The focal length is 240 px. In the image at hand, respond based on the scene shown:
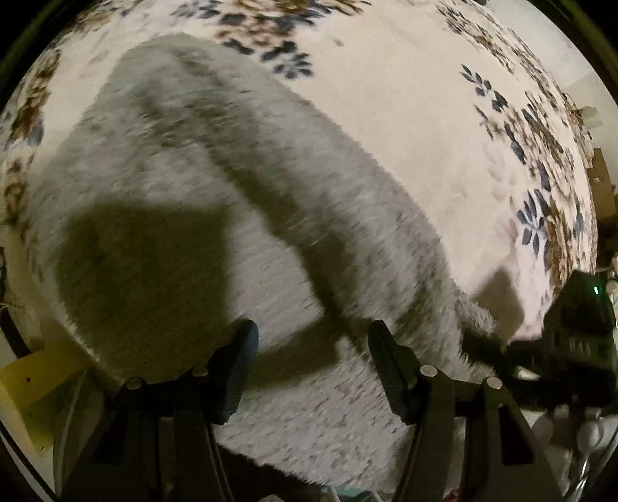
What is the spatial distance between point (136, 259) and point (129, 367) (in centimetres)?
7.1

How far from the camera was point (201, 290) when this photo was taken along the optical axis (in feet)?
0.410

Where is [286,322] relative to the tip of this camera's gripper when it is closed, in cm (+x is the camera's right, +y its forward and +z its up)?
(-1.2, 0.2, -0.1)

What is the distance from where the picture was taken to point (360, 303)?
5.21 inches

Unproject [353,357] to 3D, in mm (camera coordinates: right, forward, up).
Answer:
(29, 139, -61)

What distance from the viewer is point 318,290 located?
13.7cm

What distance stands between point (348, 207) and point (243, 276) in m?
0.071

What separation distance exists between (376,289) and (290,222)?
0.063m

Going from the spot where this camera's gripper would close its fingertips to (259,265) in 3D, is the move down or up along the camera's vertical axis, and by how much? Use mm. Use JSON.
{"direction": "up", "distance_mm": 32}

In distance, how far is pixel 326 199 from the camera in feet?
0.420

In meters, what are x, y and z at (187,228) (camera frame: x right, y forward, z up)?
(-0.071, 0.125, 0.019)

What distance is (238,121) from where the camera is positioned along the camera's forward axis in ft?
0.394

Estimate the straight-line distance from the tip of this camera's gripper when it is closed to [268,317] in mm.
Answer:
23

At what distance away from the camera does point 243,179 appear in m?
0.130

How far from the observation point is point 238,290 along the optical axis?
5.07 inches

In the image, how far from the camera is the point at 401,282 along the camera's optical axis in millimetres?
132

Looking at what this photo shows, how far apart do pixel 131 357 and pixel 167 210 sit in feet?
0.318

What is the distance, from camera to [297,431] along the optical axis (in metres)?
0.126

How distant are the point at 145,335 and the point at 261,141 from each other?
5.44 inches

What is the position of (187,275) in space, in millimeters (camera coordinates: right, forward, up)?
(-70, 124, -8)

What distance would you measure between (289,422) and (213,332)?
0.076 meters

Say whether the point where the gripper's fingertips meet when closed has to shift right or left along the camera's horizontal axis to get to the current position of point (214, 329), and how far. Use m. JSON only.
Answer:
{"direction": "left", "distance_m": 0.054}
